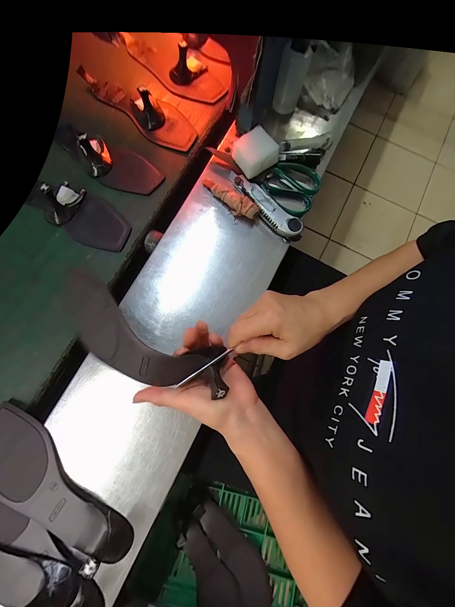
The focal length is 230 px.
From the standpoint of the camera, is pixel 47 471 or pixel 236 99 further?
pixel 236 99

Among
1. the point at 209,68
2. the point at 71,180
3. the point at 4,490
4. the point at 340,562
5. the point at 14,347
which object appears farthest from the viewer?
the point at 209,68

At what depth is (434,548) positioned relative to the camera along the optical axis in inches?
8.27

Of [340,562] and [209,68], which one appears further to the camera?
[209,68]

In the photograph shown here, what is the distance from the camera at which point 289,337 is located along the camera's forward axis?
0.260m

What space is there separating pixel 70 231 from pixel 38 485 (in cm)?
37.8

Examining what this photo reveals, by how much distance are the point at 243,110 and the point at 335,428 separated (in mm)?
501

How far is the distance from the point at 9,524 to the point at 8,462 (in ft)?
0.231

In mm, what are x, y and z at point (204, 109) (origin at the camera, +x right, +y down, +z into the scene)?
(-47, -400, 483)

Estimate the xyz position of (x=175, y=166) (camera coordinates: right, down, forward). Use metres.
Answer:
(-0.099, -0.259, 0.444)

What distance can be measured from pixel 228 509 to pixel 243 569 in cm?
10.5

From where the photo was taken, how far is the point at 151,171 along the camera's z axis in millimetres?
440

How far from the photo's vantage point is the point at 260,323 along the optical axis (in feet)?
0.832

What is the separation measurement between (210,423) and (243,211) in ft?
1.047

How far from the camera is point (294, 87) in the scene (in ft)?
1.516

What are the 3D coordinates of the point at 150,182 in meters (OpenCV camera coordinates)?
(-0.143, -0.225, 0.438)

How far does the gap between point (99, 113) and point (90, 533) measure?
69.2 centimetres

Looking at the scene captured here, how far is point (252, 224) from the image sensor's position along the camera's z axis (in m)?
0.410

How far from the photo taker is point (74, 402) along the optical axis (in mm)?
337

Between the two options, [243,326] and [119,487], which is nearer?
[243,326]

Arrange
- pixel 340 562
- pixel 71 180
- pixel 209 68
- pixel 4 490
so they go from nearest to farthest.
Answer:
1. pixel 340 562
2. pixel 4 490
3. pixel 71 180
4. pixel 209 68

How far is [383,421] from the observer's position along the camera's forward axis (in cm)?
18.5

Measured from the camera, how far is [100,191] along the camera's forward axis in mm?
423
